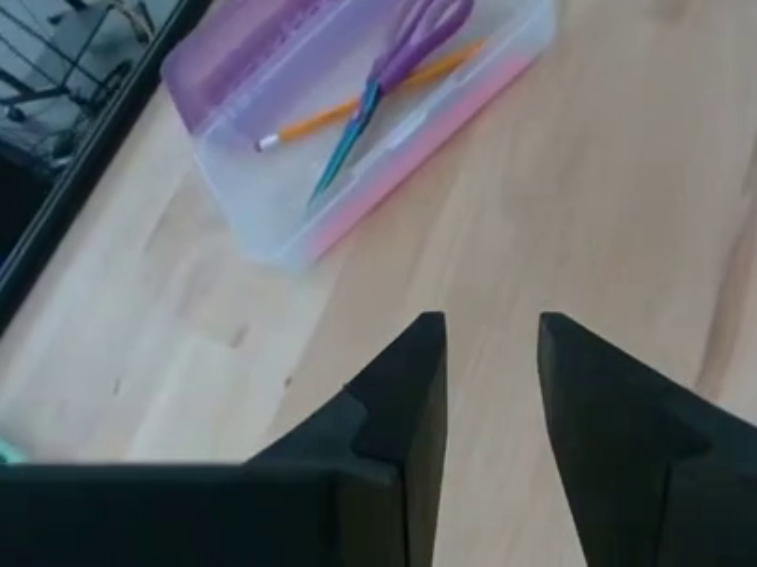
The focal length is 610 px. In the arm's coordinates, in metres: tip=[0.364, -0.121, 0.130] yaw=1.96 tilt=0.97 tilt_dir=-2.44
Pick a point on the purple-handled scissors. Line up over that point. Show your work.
Purple-handled scissors: pixel (440, 4)
Where the gripper would land: (630, 474)
Error right in the image: about -0.061 m
Error up in the image: about 0.262 m
Image right, in the arm's axes = (cos(yaw), sin(yaw)) = (cos(1.96), sin(1.96)) = (-0.379, 0.925)
Image up, in the arm's axes = (-sin(yaw), cos(yaw)) = (-0.925, -0.379)
Move = error right * image right + error up * image up = -0.061 * (-0.379, 0.925) + 0.262 * (-0.925, -0.379) = (-0.219, -0.156) m
Goal = tip + move = (0.364, -0.121) + (-0.219, -0.156) = (0.145, -0.277) m
Length of the move = sqrt((-0.219)^2 + (-0.156)^2) = 0.269 m
Lined up before moving (within 0.02 m)? 0.269 >= 0.02, so no
